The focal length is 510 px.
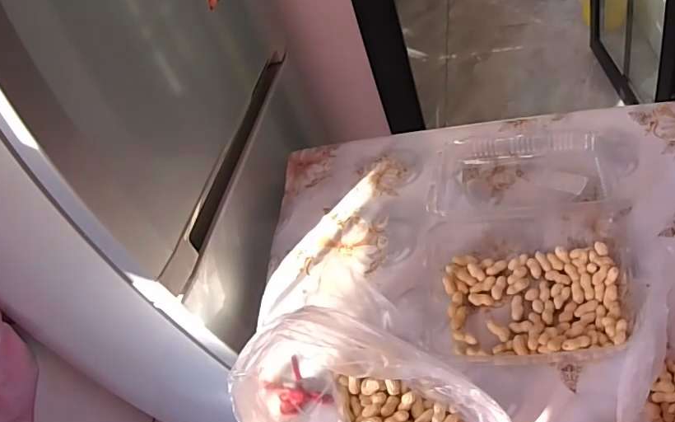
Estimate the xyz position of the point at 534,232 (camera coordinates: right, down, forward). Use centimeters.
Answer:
(23.1, 2.6, 56.3)

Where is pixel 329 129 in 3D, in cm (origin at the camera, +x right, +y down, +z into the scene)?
(-2.0, -17.4, 108.3)

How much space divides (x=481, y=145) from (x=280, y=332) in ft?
1.30

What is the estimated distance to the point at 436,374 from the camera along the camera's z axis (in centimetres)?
42.6

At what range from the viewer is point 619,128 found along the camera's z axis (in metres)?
0.61

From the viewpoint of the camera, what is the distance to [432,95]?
169.9 centimetres

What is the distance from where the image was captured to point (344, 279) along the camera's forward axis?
1.792ft

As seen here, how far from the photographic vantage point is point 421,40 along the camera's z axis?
6.355 ft

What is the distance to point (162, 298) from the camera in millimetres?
580

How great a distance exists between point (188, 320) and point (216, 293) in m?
0.09

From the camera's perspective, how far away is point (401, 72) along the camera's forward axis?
40.73 inches

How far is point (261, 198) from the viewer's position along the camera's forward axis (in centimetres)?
74.2

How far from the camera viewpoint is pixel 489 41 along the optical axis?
1816 mm

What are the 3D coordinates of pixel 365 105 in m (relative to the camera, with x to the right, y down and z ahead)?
(0.056, -0.221, 1.058)
